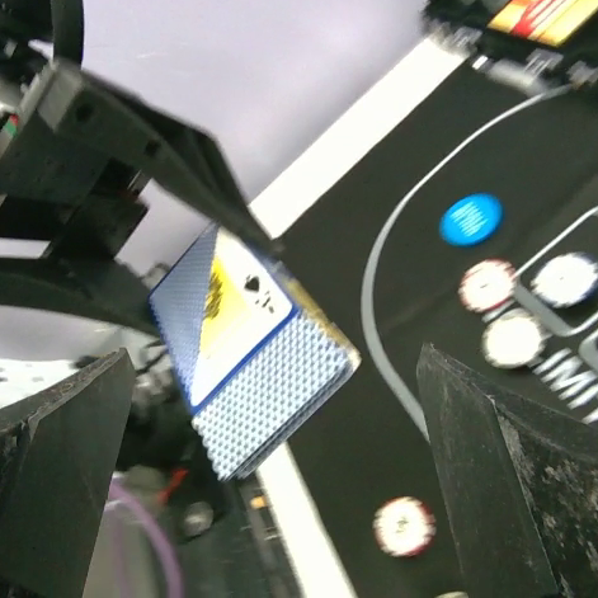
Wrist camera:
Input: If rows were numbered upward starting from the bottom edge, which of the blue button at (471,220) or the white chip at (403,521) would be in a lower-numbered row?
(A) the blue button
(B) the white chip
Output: (B) the white chip
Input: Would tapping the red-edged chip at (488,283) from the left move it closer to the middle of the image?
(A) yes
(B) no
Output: (B) no
